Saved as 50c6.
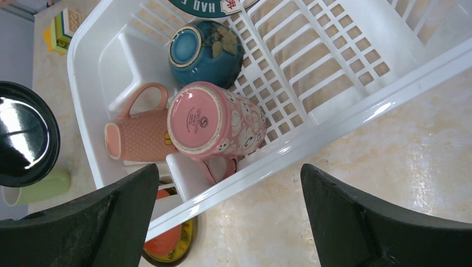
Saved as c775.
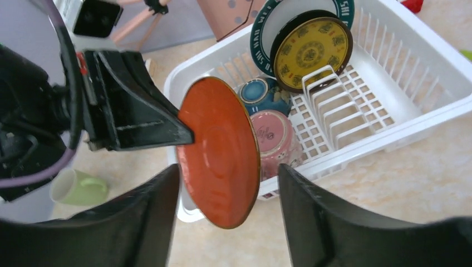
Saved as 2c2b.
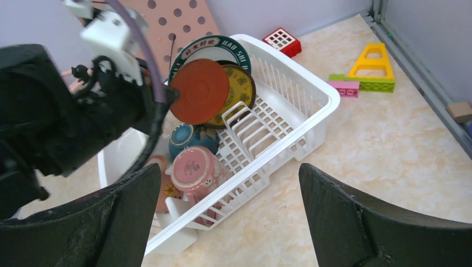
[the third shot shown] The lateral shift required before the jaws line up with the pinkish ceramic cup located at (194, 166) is 6.7cm to the left.
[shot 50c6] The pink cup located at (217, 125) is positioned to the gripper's left.
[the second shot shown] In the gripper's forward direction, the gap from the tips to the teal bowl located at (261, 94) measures 28.0cm.
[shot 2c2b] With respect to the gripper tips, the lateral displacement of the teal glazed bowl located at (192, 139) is 9.0cm to the left.
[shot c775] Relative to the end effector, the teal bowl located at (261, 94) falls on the right.
